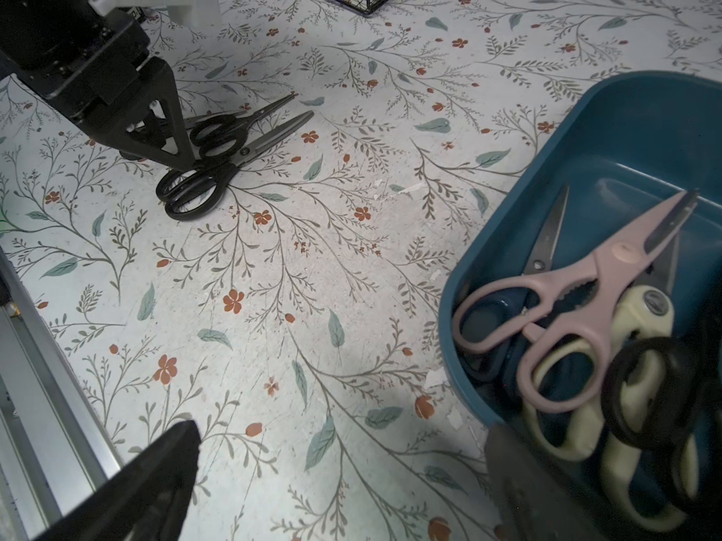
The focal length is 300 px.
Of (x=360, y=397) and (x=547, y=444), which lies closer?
(x=547, y=444)

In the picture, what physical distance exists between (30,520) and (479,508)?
0.906ft

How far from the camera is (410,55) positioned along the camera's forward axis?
34.4 cm

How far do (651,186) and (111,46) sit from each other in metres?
0.374

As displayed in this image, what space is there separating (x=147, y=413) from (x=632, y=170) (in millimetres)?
398

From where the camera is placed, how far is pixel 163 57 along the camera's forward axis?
1.279ft

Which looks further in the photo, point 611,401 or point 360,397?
point 360,397

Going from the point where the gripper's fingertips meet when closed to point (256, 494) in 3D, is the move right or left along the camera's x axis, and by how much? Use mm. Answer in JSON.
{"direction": "left", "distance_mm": 60}

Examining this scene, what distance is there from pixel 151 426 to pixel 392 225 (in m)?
0.223

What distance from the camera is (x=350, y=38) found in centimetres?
36.8

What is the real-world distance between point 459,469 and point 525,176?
16.4 centimetres

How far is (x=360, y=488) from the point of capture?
0.182m

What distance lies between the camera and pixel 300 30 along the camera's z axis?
15.19 inches

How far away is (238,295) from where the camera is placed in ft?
0.782

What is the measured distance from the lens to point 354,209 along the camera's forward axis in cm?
26.3

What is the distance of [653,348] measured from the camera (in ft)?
0.572

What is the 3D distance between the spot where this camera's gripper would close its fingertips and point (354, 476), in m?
0.110

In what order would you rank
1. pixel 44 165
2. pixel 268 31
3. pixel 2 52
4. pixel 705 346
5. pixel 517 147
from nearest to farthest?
1. pixel 2 52
2. pixel 705 346
3. pixel 517 147
4. pixel 44 165
5. pixel 268 31

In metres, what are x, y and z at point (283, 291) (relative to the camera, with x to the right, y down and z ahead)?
(-0.062, 0.015, 0.237)

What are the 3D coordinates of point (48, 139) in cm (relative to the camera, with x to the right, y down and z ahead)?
(-37.5, -14.7, 34.0)

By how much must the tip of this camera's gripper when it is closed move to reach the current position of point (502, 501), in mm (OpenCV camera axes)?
(45, 13, -5)

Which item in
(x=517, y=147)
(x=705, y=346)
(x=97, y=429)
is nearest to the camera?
(x=705, y=346)

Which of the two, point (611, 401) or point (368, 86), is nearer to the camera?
point (611, 401)

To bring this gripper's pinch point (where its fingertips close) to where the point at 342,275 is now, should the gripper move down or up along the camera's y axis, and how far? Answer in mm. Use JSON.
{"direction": "up", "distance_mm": 46}

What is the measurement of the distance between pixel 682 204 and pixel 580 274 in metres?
0.103

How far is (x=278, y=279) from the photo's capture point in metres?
0.241

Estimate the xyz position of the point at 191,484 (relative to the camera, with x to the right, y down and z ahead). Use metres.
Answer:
(-0.054, 0.063, 0.094)
